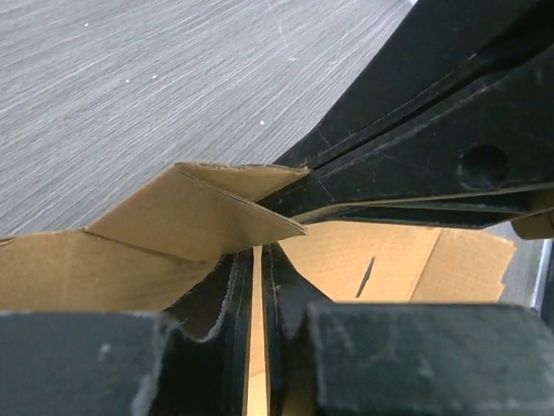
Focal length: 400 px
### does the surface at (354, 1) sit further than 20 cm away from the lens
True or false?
True.

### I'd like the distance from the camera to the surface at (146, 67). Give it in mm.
300 mm.

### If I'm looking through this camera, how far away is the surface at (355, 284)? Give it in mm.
243 mm.

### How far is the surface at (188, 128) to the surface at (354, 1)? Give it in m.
0.322 m.

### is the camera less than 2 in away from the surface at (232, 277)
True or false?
False.

